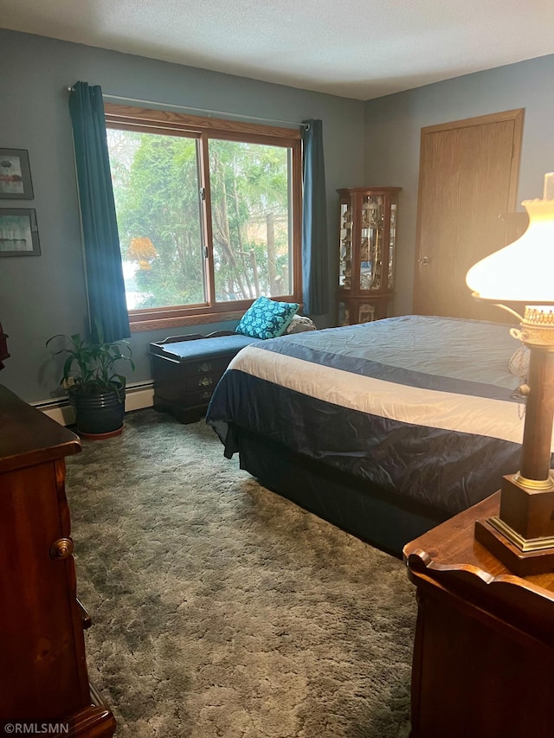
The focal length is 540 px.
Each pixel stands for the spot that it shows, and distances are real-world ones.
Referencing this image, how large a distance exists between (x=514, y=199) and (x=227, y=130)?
234cm

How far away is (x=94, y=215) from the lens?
12.0ft

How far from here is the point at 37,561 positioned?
1262mm

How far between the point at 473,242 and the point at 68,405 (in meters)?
3.49

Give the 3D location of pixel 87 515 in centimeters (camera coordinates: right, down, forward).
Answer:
(-92, 71, 265)

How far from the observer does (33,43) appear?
3.37 meters

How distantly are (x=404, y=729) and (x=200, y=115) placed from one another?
4.09 metres

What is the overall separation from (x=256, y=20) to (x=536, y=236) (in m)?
2.90

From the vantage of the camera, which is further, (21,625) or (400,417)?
(400,417)

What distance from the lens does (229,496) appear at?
9.27 ft

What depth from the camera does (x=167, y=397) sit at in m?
4.05

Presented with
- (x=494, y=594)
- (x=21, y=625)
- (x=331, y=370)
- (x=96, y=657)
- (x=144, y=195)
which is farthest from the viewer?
(x=144, y=195)

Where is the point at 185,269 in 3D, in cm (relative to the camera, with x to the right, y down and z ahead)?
(-74, -81, 443)

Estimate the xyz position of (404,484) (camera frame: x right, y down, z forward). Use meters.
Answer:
(0.48, 0.44, 2.04)

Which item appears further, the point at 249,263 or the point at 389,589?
the point at 249,263

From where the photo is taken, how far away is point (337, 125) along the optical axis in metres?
5.08

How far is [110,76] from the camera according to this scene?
370cm

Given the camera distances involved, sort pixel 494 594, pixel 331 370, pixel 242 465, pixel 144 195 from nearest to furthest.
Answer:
pixel 494 594
pixel 331 370
pixel 242 465
pixel 144 195

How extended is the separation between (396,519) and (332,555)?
314mm

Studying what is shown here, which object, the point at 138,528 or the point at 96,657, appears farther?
the point at 138,528

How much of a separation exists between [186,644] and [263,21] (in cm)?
330

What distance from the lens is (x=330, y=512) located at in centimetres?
249

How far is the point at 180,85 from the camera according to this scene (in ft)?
13.2
